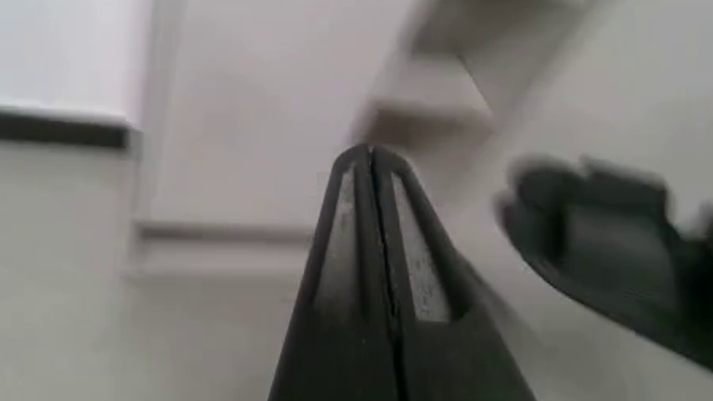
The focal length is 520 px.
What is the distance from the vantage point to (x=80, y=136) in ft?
2.462

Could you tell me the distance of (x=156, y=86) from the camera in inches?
17.27

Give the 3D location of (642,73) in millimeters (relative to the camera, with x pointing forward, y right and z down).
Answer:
(542, 293, -131)

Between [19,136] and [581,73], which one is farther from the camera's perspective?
[19,136]

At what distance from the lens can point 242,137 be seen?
0.515 meters

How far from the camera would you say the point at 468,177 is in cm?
71.2

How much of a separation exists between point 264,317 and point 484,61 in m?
0.486

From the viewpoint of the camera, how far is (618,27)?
538mm

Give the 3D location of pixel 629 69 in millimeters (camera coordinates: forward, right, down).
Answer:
(547, 283, -137)

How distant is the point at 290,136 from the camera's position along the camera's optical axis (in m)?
0.531

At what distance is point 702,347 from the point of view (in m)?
0.307

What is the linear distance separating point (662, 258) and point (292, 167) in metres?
0.366

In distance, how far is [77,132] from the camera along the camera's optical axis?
2.443 feet

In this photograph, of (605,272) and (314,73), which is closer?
(605,272)

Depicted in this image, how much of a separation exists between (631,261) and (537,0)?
1.391ft

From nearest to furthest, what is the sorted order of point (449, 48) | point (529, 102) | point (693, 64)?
point (693, 64) < point (529, 102) < point (449, 48)

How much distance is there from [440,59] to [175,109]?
0.428m
